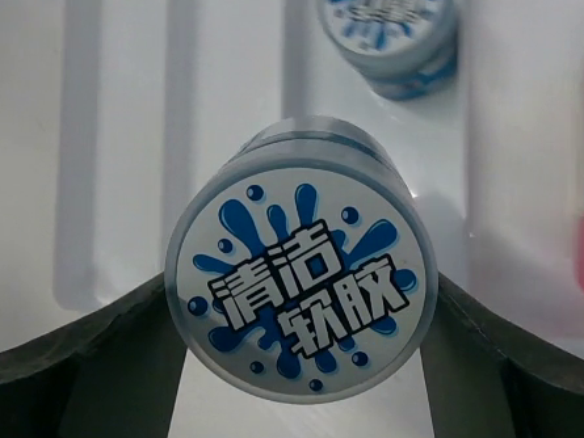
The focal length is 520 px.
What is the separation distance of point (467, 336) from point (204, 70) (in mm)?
303

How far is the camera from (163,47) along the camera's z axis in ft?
1.202

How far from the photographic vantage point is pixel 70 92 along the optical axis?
39.7cm

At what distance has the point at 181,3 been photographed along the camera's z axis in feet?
1.187

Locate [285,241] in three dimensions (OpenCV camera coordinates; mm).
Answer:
(-1, 5, 116)

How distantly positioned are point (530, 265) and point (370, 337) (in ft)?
0.616

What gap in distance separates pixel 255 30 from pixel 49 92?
6.94 inches

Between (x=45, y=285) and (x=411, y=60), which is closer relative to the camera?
(x=411, y=60)

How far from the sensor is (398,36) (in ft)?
0.769

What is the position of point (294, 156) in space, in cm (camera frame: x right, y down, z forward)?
(0.1, -1.3, 11.1)

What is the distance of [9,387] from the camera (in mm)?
67

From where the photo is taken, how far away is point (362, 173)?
0.361 feet

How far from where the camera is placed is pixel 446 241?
28.9 centimetres

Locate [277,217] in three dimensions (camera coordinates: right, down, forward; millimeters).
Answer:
(-3, 0, 115)

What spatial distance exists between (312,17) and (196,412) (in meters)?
0.267

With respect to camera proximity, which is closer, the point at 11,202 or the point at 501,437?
the point at 501,437

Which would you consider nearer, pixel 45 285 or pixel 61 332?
pixel 61 332

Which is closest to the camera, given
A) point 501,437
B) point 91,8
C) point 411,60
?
point 501,437

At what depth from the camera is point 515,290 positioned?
0.275 m

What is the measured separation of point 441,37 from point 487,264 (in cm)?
12.5

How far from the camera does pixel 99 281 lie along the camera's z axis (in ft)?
1.234

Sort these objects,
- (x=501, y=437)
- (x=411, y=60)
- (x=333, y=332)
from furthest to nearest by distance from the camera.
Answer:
(x=411, y=60) > (x=333, y=332) > (x=501, y=437)

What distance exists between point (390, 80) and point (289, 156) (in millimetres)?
174
